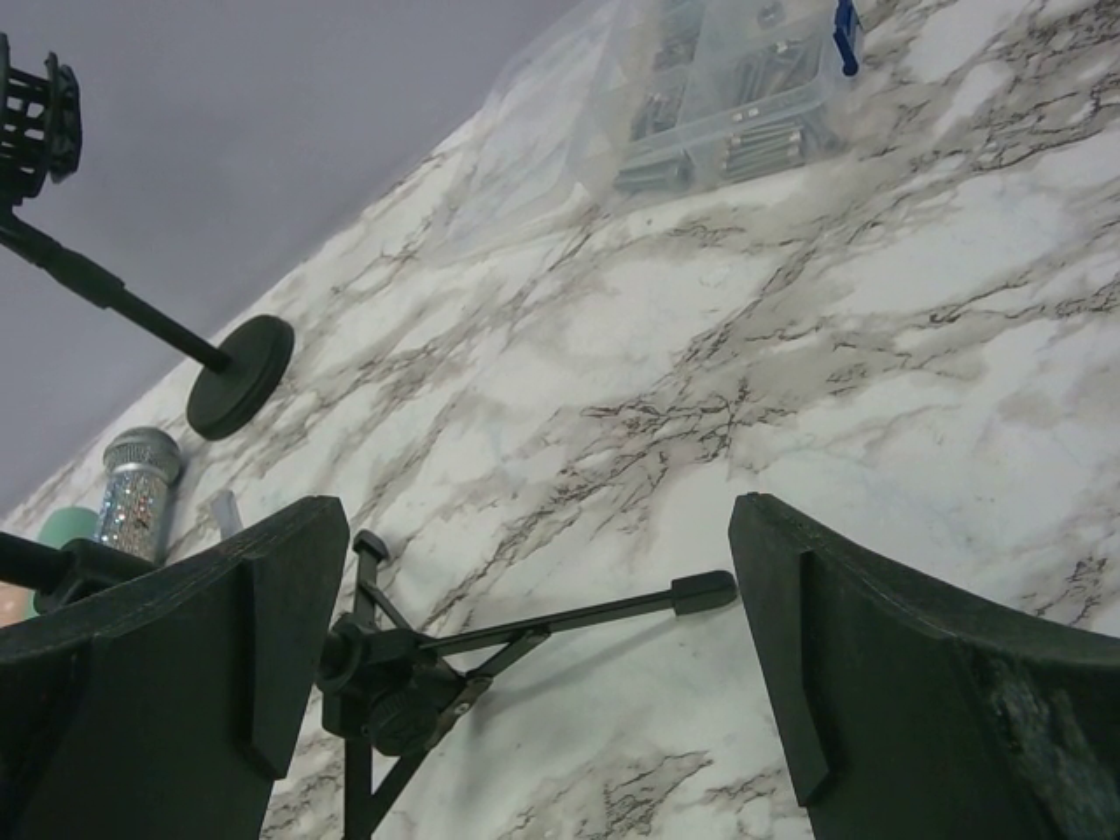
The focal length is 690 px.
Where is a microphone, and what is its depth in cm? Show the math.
Pixel: (142, 459)
Edges: (107, 484), (168, 499)
Size in the image = sqrt((168 - 107)^2 + (499 - 484)^2) = 63 px
Actual size: about 4.4 cm
Depth = focal length * actual size / size in the image = 690 * 4.4 / 63 = 48.2 cm
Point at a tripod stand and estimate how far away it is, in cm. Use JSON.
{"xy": [394, 699], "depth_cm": 21.8}
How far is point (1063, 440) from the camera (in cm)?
20.0
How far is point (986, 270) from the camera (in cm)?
23.9
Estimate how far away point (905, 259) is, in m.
0.260
